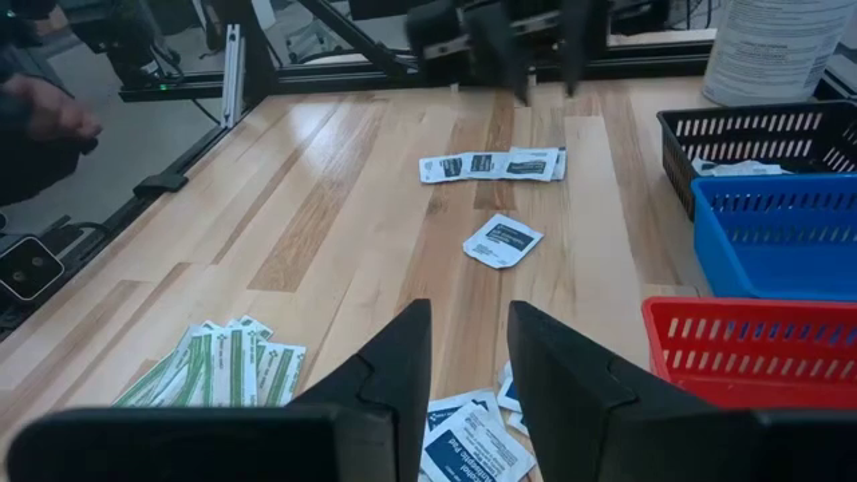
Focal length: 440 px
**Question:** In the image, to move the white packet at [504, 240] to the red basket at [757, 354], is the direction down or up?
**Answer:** down

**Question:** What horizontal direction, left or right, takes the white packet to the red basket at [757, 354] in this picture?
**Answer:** right

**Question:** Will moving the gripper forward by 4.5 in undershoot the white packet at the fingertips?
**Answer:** yes

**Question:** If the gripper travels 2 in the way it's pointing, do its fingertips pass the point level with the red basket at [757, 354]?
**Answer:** no

